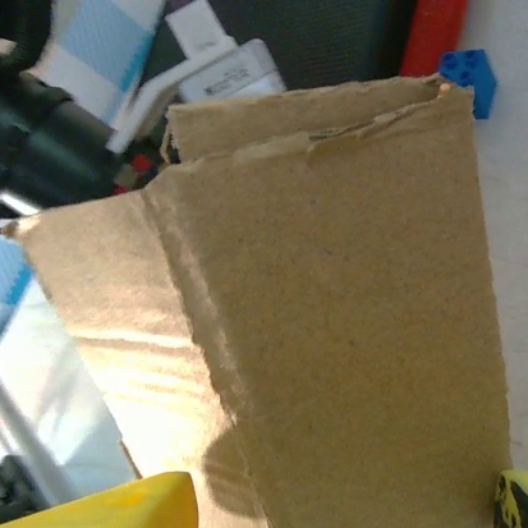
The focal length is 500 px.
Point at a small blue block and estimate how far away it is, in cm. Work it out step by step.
Position in the image: (468, 69)
Edges: (454, 52), (492, 100)
Apparent size = sqrt((492 - 454)^2 + (100 - 52)^2) = 61 px
Actual size: about 4.5 cm
Distance = focal length * actual size / apparent size = 500 * 4.5 / 61 = 36.9 cm
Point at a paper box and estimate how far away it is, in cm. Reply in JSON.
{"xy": [279, 310], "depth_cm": 7.1}
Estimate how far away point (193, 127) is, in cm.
6.4
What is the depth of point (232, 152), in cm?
6.4
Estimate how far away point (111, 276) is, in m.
0.080
